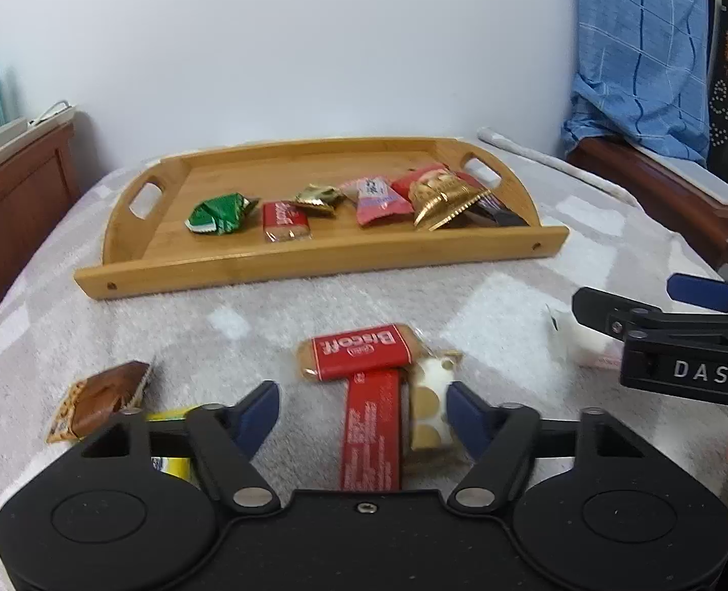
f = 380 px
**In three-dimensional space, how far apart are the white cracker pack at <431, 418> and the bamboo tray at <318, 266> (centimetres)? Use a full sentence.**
Taking depth into account, the white cracker pack at <431, 418> and the bamboo tray at <318, 266> are 12.9 cm apart.

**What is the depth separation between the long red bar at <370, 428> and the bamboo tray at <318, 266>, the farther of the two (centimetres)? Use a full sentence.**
How much farther the bamboo tray at <318, 266> is than the long red bar at <370, 428> from the camera: 9.0 cm.

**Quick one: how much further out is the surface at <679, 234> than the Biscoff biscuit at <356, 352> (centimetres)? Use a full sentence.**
Taking the Biscoff biscuit at <356, 352> as the reference, the surface at <679, 234> is farther away by 18.2 cm.

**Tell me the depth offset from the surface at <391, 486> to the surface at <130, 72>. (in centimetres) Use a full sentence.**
The range offset of the surface at <130, 72> beyond the surface at <391, 486> is 32.8 cm.

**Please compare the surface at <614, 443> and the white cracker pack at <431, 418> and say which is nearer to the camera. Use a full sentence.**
Depth-wise, of the surface at <614, 443> and the white cracker pack at <431, 418>, the nearer is the surface at <614, 443>.

